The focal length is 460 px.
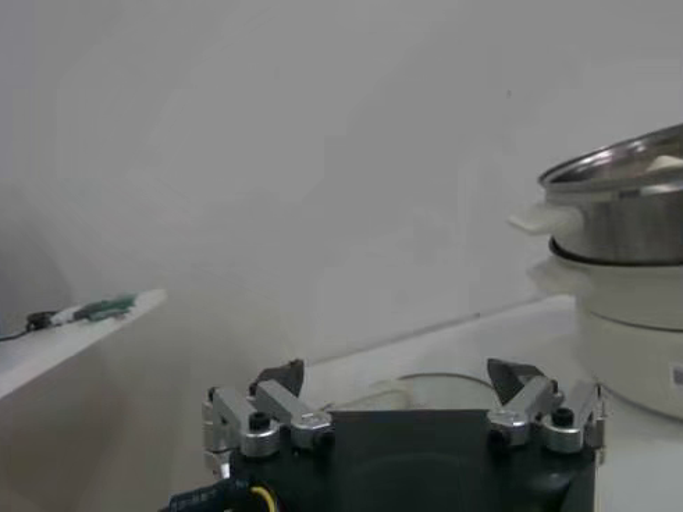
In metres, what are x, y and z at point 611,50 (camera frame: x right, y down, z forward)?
(0.393, -0.299, 0.637)

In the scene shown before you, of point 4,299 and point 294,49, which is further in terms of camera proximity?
point 4,299

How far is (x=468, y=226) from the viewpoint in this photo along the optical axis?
71.3cm

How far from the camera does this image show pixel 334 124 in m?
0.701

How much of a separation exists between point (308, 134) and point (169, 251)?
30.0 centimetres

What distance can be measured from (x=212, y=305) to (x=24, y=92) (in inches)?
17.16

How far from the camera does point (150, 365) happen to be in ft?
2.687

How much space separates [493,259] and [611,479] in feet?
1.378

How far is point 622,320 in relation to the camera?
14.73 inches

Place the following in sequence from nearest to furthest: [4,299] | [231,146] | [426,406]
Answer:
[426,406] < [231,146] < [4,299]

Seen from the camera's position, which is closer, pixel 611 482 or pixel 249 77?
pixel 611 482

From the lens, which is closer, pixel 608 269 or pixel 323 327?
pixel 608 269

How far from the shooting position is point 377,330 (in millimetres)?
764

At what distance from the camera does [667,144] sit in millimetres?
504

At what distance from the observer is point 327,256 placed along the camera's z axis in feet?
2.448

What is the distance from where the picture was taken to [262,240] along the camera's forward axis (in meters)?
0.751

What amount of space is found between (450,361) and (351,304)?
0.662ft

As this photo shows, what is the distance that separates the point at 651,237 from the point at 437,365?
357 mm

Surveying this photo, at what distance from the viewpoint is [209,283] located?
77.6 centimetres

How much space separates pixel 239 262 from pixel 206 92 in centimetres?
26.7

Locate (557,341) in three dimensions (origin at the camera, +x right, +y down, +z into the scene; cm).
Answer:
(28.0, 11.1, 57.3)

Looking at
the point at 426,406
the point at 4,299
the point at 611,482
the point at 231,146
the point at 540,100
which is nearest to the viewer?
the point at 611,482

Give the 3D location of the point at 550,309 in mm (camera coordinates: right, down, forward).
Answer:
(318, 81, 673)
